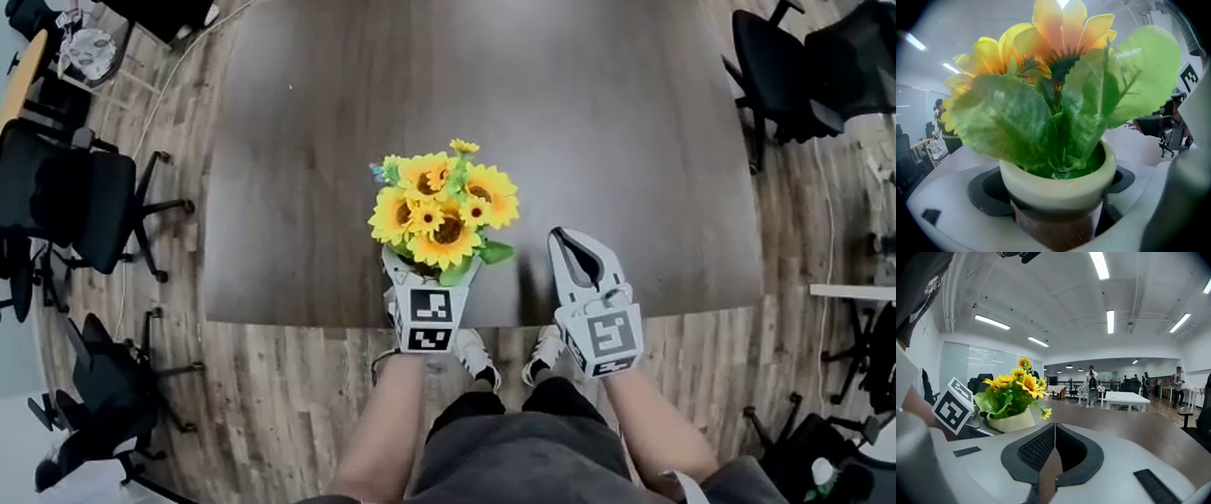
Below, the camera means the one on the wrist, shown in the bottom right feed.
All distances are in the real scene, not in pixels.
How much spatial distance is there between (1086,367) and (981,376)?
5.687 m

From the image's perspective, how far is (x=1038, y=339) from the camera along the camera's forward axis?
5.021 metres

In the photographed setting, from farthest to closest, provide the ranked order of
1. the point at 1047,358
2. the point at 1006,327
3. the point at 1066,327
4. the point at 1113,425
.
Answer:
the point at 1047,358
the point at 1066,327
the point at 1006,327
the point at 1113,425

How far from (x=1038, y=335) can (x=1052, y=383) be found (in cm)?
296.9

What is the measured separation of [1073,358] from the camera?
4.921m

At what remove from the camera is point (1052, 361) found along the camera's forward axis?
573.4cm

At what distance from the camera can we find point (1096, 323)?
10.763 feet

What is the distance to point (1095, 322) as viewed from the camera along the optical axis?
3.257 m

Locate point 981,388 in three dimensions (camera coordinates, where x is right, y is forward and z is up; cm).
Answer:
(-161.6, 152.4, -22.9)

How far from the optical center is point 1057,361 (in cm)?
551.4

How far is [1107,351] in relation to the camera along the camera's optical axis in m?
3.847

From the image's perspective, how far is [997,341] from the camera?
3420mm

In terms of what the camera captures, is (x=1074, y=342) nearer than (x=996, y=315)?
No

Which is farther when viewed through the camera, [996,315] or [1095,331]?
[1095,331]

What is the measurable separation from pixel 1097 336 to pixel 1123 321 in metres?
1.595

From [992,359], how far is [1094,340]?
531.8cm

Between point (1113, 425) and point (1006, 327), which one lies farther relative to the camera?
point (1006, 327)

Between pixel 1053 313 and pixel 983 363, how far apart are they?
12.024ft

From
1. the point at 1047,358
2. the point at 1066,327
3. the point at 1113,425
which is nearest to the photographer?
the point at 1113,425

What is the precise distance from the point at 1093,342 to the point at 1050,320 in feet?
8.643

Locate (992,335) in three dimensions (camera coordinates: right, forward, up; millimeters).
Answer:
(-2850, 3157, 1999)

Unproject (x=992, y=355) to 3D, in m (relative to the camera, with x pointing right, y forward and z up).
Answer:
(-2.802, 3.290, 1.019)

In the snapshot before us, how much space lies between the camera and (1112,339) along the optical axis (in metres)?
3.611
